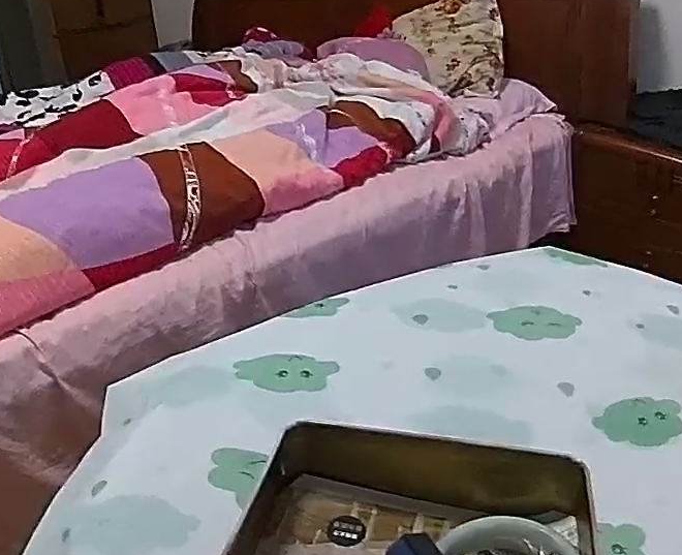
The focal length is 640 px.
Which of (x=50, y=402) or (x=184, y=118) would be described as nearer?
(x=50, y=402)

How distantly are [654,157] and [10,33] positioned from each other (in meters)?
3.435

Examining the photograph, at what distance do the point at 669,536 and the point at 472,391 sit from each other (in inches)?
6.28

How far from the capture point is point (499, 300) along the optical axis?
1.630ft

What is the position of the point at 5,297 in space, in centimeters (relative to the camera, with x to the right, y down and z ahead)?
(-44.7, 1.9, 77.2)

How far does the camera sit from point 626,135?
1.644 metres

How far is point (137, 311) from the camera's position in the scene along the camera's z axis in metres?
0.865

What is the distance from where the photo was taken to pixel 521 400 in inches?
15.47

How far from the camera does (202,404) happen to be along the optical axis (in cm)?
38.4

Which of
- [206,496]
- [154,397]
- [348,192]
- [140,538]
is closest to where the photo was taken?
[140,538]

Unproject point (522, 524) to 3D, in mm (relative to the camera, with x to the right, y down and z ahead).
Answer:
(83, 100, 252)

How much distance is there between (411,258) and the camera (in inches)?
49.48

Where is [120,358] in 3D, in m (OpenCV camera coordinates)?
(-0.303, 0.110, 0.835)

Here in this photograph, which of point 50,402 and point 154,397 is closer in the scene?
point 154,397

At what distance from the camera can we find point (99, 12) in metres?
3.210

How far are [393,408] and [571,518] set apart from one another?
0.452 ft

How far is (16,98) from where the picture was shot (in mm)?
1994

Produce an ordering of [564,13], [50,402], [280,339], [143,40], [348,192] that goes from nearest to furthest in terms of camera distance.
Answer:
[280,339], [50,402], [348,192], [564,13], [143,40]

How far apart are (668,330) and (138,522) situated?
408 mm

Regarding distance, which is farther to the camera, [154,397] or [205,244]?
[205,244]

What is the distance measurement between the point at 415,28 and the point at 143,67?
103.3 centimetres

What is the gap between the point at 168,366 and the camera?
0.428 metres

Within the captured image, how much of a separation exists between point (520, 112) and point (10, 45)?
3.085m
